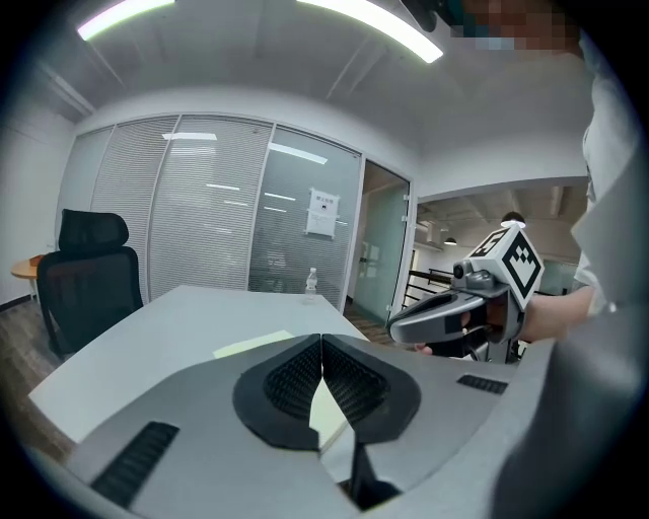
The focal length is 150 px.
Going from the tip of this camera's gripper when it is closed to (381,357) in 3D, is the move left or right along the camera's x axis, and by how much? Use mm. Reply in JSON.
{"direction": "right", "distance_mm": 23}

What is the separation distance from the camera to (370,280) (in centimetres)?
247.5

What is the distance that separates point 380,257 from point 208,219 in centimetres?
231.7

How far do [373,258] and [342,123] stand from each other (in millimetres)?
2041

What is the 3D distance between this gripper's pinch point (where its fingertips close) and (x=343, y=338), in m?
0.013

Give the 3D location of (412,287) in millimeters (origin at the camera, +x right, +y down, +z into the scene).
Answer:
(1476, 457, 2302)

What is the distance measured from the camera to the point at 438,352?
0.146 metres

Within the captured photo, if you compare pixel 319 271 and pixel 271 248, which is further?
pixel 319 271

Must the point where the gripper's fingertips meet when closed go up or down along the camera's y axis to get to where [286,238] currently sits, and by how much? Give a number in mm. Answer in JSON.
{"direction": "up", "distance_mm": 266}

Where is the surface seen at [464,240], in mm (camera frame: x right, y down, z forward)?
(2823, -382, 2387)

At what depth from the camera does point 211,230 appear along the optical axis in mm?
1239

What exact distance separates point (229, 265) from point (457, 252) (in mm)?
3872

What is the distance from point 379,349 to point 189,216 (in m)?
1.751

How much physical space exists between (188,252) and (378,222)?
2.570 metres

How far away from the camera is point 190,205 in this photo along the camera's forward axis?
1.140 meters

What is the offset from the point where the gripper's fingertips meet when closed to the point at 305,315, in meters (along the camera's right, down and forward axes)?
(-0.096, 0.232, 0.637)

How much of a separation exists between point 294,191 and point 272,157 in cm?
43.3

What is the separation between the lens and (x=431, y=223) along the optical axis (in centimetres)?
288.6

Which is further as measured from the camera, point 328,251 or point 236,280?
point 328,251

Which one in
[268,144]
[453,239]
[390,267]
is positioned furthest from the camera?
[453,239]

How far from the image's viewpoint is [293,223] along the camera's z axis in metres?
1.507

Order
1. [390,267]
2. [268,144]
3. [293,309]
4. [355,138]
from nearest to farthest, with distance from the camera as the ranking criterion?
1. [293,309]
2. [268,144]
3. [355,138]
4. [390,267]

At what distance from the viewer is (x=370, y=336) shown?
1.934 metres

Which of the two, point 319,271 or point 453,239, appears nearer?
point 319,271

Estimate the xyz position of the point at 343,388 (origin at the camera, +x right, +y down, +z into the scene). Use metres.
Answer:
(0.013, 0.082, 0.080)

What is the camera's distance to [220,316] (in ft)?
1.881

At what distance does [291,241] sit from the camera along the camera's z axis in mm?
1518
